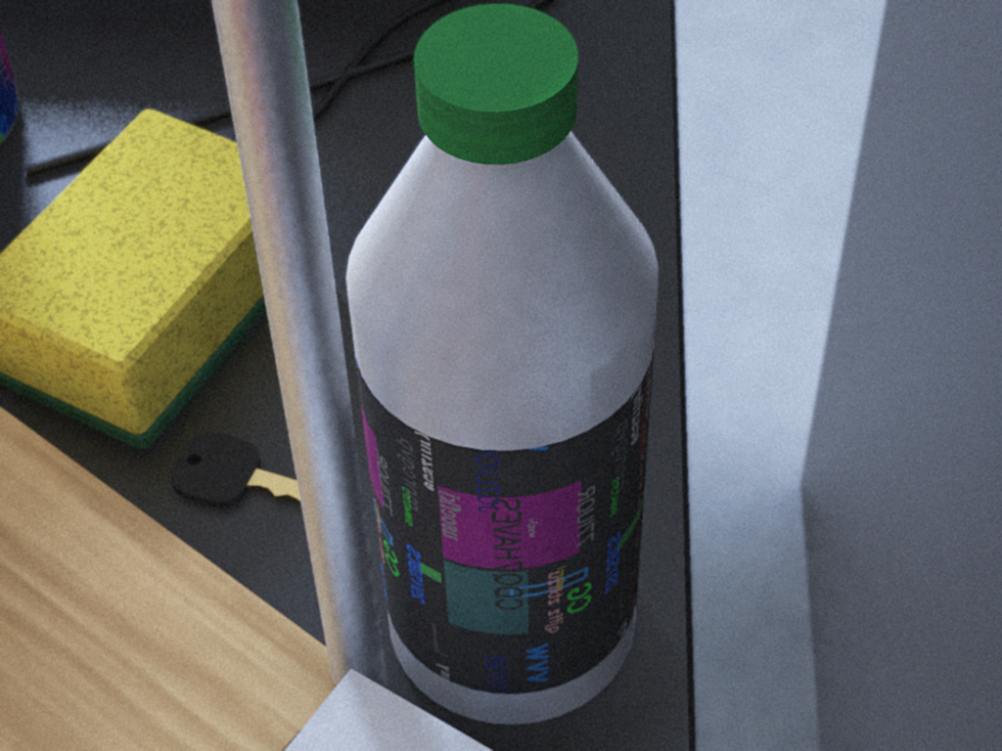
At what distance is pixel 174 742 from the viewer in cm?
44.2

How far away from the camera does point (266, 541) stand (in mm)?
498

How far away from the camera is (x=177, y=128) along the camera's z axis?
21.64 inches

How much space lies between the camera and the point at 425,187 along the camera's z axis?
1.151 ft

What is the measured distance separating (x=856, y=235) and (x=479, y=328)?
891 millimetres

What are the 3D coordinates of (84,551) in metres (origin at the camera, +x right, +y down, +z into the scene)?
(-0.108, 0.046, 0.478)

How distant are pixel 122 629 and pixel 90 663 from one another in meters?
0.012

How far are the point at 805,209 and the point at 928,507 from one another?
77.9 centimetres

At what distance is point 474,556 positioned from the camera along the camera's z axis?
405mm

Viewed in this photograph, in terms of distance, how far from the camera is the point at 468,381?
1.179 ft

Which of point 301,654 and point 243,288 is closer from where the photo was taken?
point 301,654

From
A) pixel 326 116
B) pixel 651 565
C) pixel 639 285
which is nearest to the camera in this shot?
pixel 639 285

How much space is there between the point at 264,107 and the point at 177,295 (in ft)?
0.694

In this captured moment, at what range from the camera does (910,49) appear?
3.354 feet

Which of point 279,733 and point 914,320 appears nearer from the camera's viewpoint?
point 279,733

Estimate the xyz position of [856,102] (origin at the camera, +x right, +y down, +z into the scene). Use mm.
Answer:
(345, -265, 1781)

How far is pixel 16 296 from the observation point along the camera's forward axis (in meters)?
0.507
